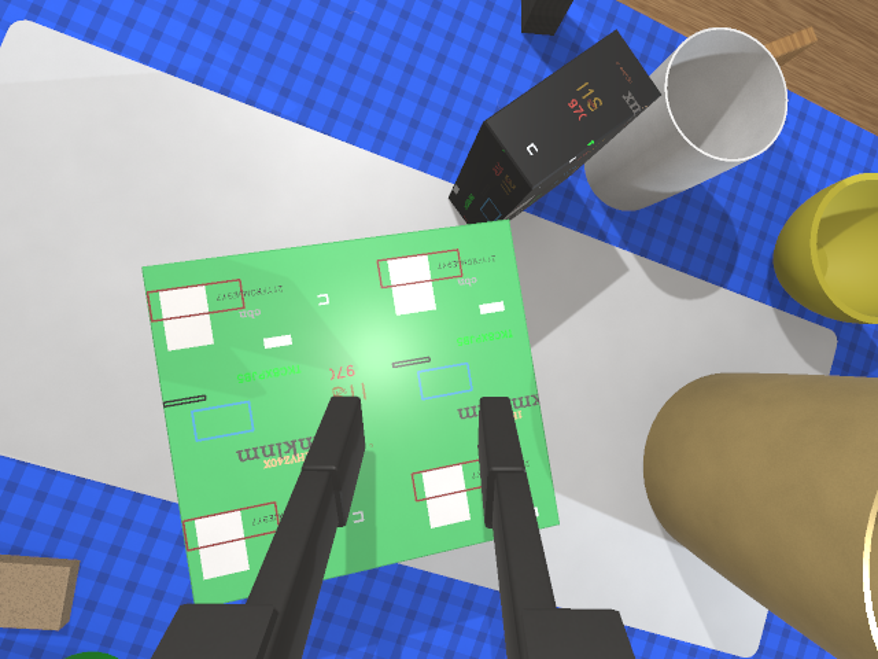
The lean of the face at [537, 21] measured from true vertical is 0°.
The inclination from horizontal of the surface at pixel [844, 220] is 55°.
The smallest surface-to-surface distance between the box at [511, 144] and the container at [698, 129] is 10 mm.
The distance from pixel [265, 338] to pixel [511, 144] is 132 mm.
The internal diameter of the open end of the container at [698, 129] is 64 mm.
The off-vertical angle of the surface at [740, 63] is 0°.
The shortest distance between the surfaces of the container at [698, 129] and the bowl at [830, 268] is 68 mm.
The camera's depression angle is 82°.
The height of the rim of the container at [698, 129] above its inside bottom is 82 mm.
